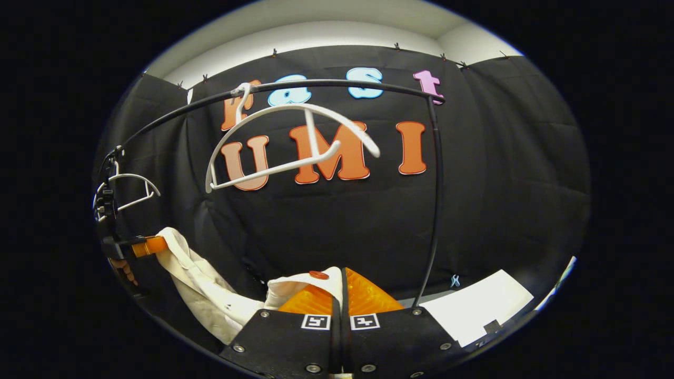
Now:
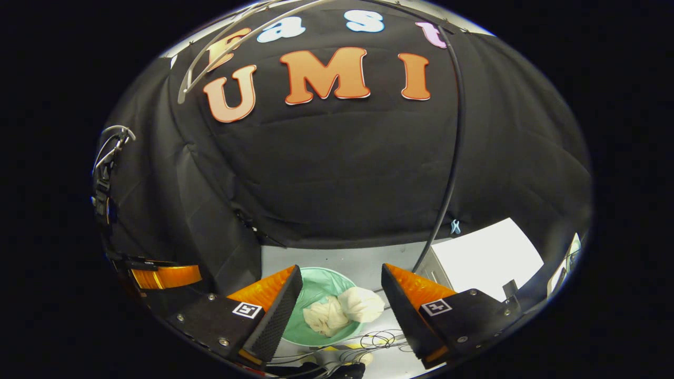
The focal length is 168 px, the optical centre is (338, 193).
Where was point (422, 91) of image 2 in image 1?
[418, 164]
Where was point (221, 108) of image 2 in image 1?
[238, 175]
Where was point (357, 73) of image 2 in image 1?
[358, 153]
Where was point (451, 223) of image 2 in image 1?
[451, 278]
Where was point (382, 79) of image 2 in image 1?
[381, 156]
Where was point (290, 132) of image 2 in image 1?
[299, 207]
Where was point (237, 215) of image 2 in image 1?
[247, 269]
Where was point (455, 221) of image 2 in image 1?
[454, 276]
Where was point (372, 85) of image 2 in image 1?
[371, 163]
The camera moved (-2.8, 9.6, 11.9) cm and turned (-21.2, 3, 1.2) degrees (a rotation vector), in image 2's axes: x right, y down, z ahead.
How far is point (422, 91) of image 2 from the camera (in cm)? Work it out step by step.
Same point in image 1: (418, 164)
Lens distortion: too large to triangulate
Depth by eye ≈ 58.3 cm
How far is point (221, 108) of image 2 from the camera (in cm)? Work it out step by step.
Same point in image 1: (238, 175)
Lens distortion: too large to triangulate
Depth by eye ≈ 60.0 cm
